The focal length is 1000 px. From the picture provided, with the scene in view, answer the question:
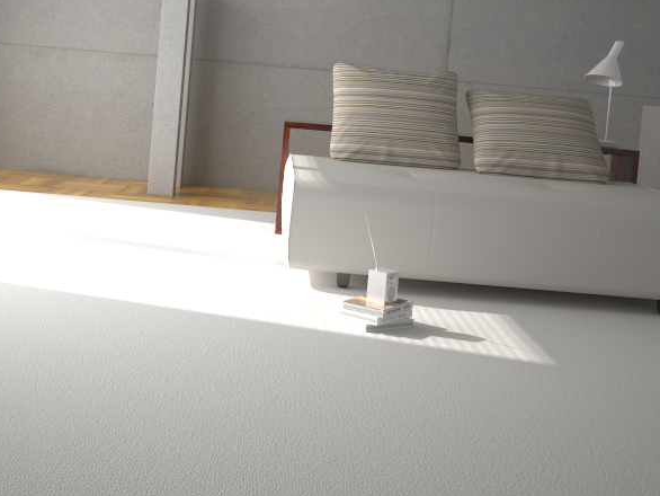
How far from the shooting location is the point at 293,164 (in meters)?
5.45

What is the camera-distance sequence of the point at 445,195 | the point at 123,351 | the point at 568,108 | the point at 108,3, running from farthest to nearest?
the point at 108,3, the point at 568,108, the point at 445,195, the point at 123,351

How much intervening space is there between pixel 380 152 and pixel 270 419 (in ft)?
10.6

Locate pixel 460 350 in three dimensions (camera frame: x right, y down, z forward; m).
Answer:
(0.50, 0.38, 3.94)

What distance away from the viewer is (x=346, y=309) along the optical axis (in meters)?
4.13

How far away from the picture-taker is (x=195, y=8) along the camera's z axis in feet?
26.6

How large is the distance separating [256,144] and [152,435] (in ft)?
19.9

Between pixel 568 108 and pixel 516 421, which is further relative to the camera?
pixel 568 108

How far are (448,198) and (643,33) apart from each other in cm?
473

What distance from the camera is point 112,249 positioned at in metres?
5.29

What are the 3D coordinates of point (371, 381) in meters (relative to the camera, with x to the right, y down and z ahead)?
(0.13, 0.44, 3.41)

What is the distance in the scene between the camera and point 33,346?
3.41m

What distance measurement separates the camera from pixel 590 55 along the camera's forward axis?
864 cm

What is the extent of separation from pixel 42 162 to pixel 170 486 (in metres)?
6.62

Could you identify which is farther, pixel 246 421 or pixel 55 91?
pixel 55 91

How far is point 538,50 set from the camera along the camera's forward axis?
28.3 feet

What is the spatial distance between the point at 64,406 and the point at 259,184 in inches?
232

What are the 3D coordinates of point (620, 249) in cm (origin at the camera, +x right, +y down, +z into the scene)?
(136, 0, 482)

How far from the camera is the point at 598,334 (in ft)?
14.6

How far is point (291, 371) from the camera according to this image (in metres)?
3.43

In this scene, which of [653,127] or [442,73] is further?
[653,127]

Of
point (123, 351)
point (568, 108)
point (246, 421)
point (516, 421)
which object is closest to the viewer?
point (246, 421)

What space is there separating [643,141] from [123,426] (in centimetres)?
600
